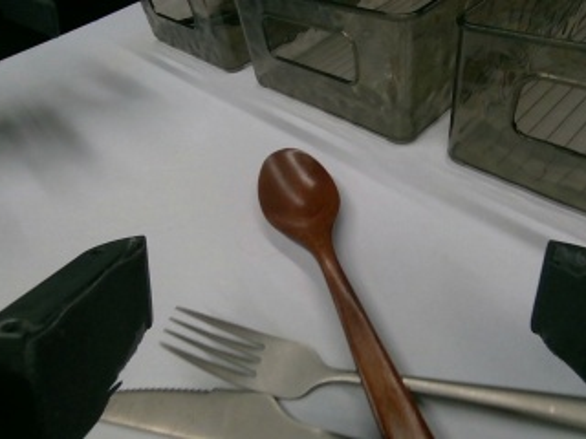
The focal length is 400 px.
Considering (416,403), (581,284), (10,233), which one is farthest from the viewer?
(10,233)

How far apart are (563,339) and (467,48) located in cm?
14.2

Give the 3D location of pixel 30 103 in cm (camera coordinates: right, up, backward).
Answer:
(-25.5, 11.3, -38.8)

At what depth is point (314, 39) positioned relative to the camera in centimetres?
34.8

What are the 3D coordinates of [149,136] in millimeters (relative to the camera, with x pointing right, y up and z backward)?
(-108, 63, -302)

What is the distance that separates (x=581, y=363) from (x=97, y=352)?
0.088m

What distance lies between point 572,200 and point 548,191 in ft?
0.035

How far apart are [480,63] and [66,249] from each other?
9.52 inches

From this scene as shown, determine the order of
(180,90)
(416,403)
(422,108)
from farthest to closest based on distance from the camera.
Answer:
(180,90), (422,108), (416,403)

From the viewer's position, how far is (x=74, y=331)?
63mm

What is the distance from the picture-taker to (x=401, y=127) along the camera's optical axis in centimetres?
22.9

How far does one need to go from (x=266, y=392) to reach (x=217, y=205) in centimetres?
11.5

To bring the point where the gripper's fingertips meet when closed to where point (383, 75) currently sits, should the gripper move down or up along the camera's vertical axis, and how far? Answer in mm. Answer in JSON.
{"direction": "up", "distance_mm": 84}

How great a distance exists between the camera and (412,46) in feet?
0.643

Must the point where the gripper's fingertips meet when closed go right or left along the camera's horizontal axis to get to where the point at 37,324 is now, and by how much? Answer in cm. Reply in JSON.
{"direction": "left", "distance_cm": 4.7}

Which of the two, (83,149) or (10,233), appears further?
(83,149)

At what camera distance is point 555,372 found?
0.139 metres

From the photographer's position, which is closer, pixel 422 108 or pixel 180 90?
pixel 422 108

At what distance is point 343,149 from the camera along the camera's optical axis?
0.808 feet

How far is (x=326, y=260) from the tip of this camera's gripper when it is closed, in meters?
0.064

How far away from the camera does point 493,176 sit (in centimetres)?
20.6

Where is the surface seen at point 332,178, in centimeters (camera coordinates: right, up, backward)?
(2.3, 2.4, -23.1)

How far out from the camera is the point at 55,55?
46.0 centimetres

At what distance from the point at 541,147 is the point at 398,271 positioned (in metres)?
0.086

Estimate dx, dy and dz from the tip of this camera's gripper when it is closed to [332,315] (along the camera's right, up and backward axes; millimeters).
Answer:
(6, -35, -60)

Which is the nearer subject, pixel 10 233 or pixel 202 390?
pixel 202 390

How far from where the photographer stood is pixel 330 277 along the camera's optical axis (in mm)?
170
